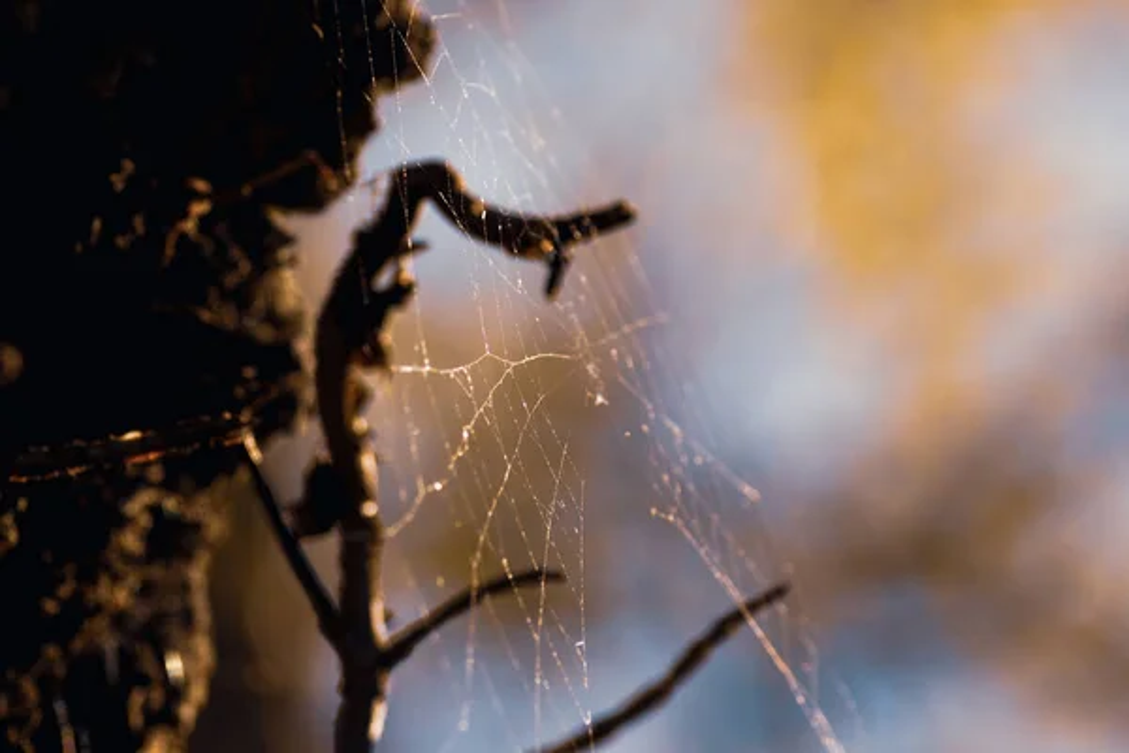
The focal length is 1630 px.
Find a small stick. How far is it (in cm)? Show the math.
Location: (294, 548)
Edge pixels: (243, 439), (337, 648)
Span in the image = sqrt((337 - 243)^2 + (648 - 439)^2) = 229 px
Physical span: about 3.0 cm
Distance from the camera = focal length * physical span / span in the image = 1630 * 3.0 / 229 = 21.4 cm
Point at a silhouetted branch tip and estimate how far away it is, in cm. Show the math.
Location: (461, 607)
Edge pixels: (386, 652), (557, 571)
Span in the image = sqrt((557 - 386)^2 + (652 - 571)^2) = 189 px
Physical span: about 2.5 cm
Distance from the camera = focal length * physical span / span in the image = 1630 * 2.5 / 189 = 21.6 cm
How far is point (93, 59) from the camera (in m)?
0.235
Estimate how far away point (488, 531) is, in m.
0.255
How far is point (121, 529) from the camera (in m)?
0.253
